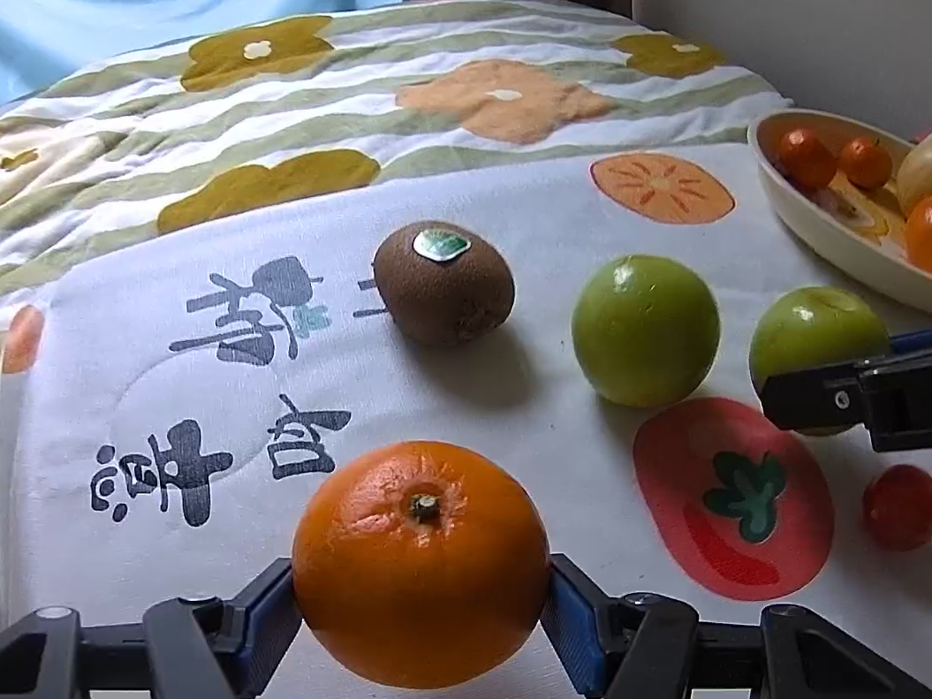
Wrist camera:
Planning a pinch grasp: is the orange at column 420, row 557 narrower than the 20 millimetres finger gap?
no
Depth reading at the orange at column 420, row 557? Answer in mm.
That's 119 millimetres.
What's the straight distance from the small red tomato at column 901, row 501 over to the orange at column 420, row 557? Answer in mm.
Somewhere around 173 millimetres.
